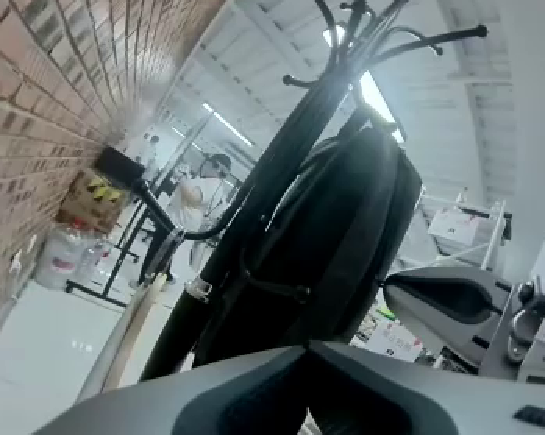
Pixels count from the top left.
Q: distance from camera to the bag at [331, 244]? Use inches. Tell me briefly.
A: Seen from the camera, the bag at [331, 244] lies at a depth of 9.6 in.
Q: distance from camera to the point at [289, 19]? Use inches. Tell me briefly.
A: Seen from the camera, the point at [289, 19] lies at a depth of 68.4 in.
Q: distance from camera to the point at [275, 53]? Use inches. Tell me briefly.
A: Seen from the camera, the point at [275, 53] lies at a depth of 86.4 in.
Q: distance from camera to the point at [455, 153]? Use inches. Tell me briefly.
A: Seen from the camera, the point at [455, 153] lies at a depth of 73.6 in.
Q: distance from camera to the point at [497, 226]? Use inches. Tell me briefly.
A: Seen from the camera, the point at [497, 226] lies at a depth of 40.0 in.
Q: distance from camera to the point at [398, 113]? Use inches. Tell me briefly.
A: Seen from the camera, the point at [398, 113] lies at a depth of 76.9 in.
